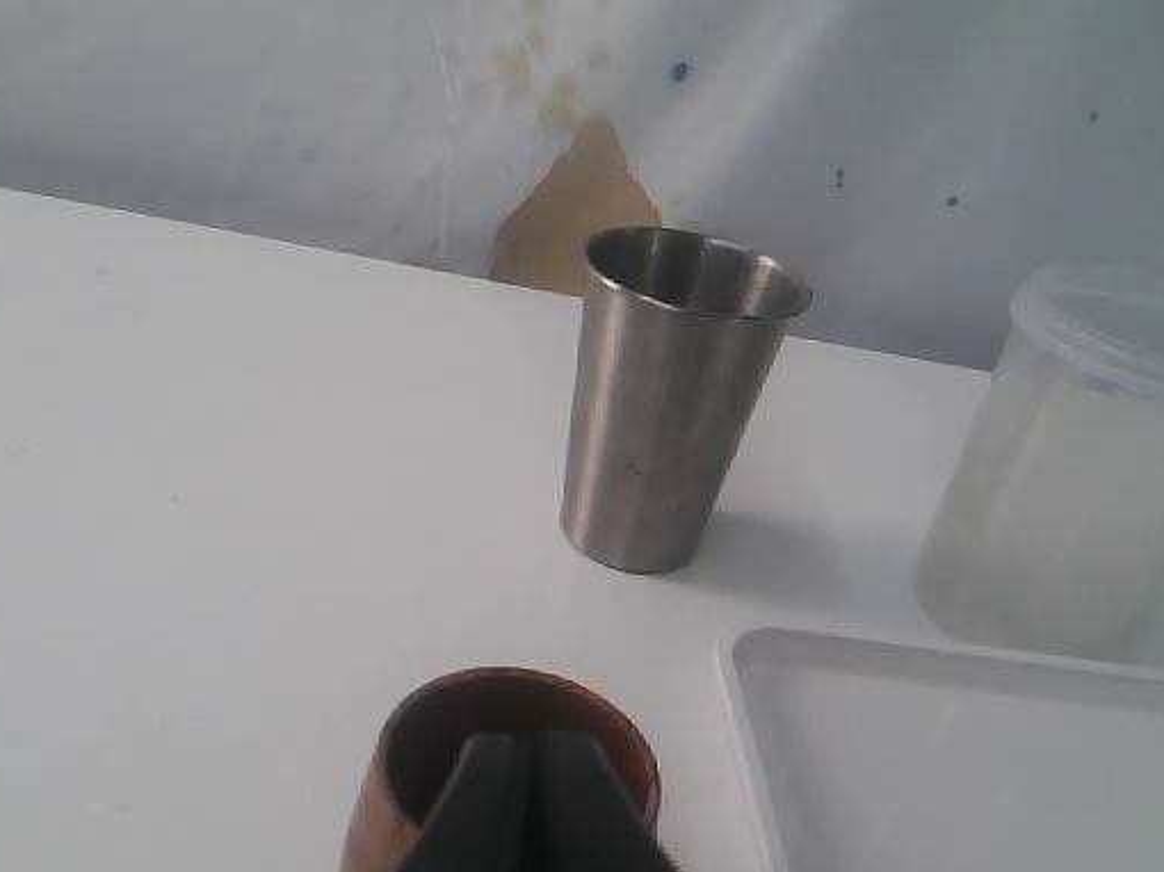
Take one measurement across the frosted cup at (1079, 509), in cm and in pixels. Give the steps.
True size ≈ 16.0 cm
Opposite edges: (1030, 646), (1162, 282)
Apparent size = √((1162 - 1030)² + (646 - 282)²) = 387 px
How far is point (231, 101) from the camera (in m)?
0.753
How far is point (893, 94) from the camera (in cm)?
71.2
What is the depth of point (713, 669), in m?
0.427
